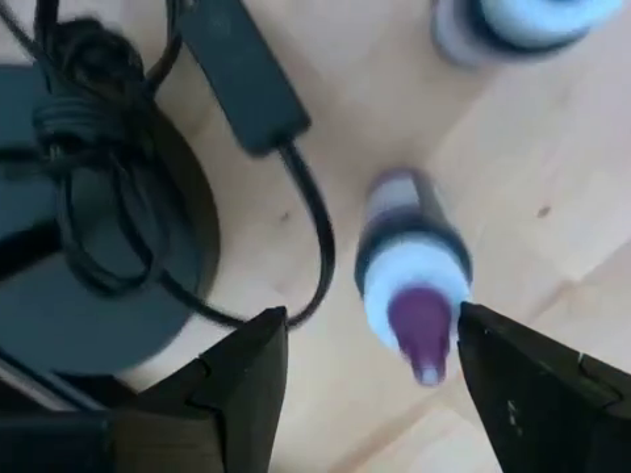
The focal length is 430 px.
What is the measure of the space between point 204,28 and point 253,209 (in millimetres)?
80

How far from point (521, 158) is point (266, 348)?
14.7cm

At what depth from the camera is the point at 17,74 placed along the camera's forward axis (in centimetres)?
16.5

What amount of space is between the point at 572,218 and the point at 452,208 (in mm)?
53

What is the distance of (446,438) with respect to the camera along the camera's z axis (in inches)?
9.09

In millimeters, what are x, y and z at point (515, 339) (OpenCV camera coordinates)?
(38, 20, 79)

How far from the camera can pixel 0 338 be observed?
0.702 feet

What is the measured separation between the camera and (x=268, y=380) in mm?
84

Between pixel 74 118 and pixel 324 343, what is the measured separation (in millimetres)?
148

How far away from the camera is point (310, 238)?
0.20m

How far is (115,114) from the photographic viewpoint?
15.5 centimetres

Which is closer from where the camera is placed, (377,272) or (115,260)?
(377,272)

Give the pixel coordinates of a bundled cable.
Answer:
[66, 224]

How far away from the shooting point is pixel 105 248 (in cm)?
18.4

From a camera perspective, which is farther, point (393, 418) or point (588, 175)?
point (393, 418)

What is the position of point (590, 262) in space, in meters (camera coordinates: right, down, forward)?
(0.126, 0.012, 0.189)

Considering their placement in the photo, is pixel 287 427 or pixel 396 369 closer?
pixel 396 369

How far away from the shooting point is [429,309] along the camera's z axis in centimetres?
9.6
